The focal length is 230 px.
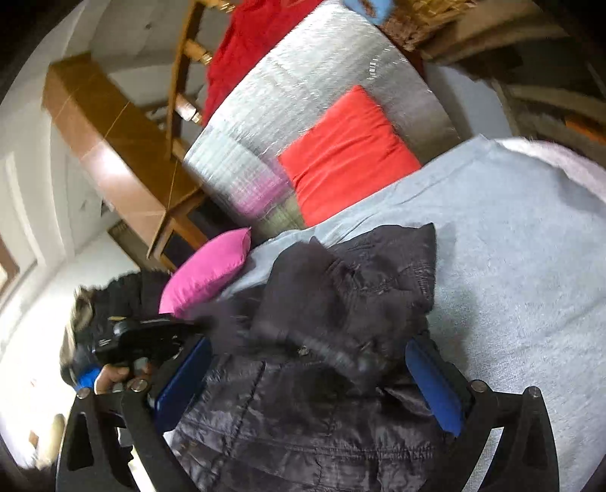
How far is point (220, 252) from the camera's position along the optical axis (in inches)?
25.53

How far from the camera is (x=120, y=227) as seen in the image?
3.512 meters

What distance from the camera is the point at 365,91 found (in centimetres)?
58.2

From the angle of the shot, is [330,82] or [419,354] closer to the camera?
[419,354]

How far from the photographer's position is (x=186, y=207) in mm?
952

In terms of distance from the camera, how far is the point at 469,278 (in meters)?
0.204

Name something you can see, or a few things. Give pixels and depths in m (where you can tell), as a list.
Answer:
- pink pillow (206, 271): 0.624 m
- jacket (303, 397)
- grey blanket (511, 246)

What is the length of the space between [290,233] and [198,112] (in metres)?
0.777

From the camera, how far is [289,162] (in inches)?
31.03

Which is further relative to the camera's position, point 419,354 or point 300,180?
point 300,180

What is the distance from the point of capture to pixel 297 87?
2.057 ft

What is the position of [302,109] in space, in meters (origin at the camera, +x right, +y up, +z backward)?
(-0.015, 0.556, -0.684)

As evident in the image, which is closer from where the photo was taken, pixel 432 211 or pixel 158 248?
pixel 432 211

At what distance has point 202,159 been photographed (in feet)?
2.927

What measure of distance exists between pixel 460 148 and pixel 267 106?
663 mm

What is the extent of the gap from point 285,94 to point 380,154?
41.7 cm

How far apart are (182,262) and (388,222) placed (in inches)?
41.51

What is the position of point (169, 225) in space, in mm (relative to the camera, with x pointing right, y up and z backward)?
(-628, 189, -923)
